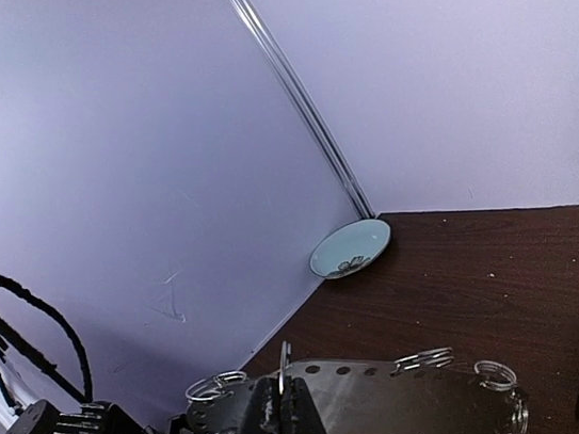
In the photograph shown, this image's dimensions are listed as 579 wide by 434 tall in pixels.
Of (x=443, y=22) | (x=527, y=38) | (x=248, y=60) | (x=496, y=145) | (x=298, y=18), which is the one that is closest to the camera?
(x=527, y=38)

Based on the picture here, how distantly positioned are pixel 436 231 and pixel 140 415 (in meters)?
0.706

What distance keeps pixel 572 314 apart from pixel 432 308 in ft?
0.734

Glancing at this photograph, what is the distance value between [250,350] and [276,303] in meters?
0.122

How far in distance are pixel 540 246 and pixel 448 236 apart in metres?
0.198

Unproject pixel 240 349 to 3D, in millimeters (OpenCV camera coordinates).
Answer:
(-104, 287, 745)

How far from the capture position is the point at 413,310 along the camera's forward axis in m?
0.557

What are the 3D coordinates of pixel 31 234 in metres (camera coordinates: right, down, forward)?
(-0.442, 0.035, 0.512)

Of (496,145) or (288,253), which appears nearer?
(496,145)

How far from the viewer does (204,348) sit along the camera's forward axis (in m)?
0.700

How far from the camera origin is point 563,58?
1.263ft

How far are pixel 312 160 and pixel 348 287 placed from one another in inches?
12.60

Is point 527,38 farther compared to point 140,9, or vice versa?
point 140,9

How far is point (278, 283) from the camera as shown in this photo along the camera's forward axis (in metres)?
0.806

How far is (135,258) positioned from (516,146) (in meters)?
0.710

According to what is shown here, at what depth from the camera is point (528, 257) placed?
1.613 ft

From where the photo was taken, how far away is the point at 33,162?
511 mm

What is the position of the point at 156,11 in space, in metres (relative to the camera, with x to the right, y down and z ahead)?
(-0.274, -0.424, 0.628)

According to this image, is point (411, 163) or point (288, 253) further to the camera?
point (288, 253)

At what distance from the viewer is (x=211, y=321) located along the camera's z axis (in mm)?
711

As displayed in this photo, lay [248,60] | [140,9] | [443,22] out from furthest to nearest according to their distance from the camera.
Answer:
[248,60] > [140,9] > [443,22]

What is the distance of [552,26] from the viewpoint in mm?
368

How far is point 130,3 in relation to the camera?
0.594 meters
